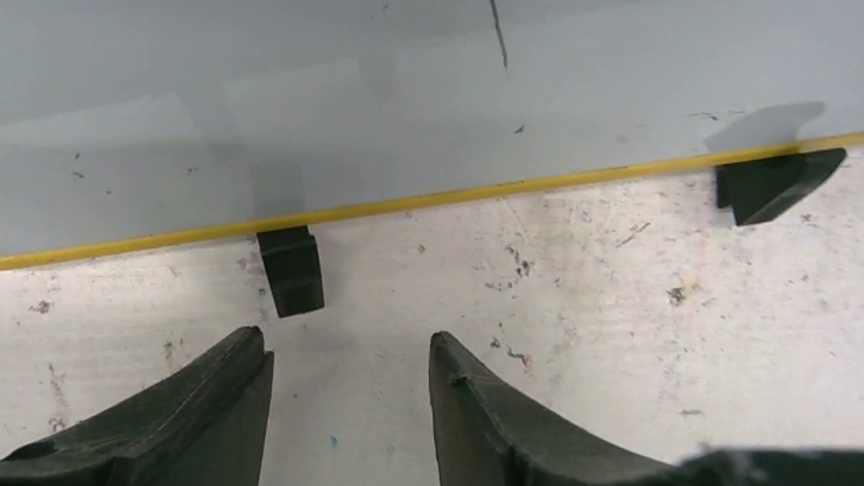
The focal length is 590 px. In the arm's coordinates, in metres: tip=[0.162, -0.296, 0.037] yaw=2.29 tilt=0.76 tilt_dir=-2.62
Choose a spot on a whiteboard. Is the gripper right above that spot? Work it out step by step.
Whiteboard: at (234, 82)
Spot straight below the gripper: (331, 317)
Offset right in the picture ~ -0.024 m
Offset up in the picture ~ 0.053 m
Picture right, in the arm's axes = (cos(yaw), sin(yaw)) = (cos(2.29), sin(2.29)) = (-0.659, 0.752)
Picture up, in the arm's axes = (-sin(yaw), cos(yaw)) = (-0.752, -0.659)
Move = offset right * picture right + offset up * picture up = -0.024 * (-0.659, 0.752) + 0.053 * (-0.752, -0.659) = (-0.024, -0.053) m
Goal = tip + move = (0.162, -0.296) + (-0.024, -0.053) = (0.138, -0.349) m
Distance to move = sqrt((-0.024)**2 + (-0.053)**2) = 0.058 m
Lined up (within 0.02 m)? 0.058 >= 0.02, so no
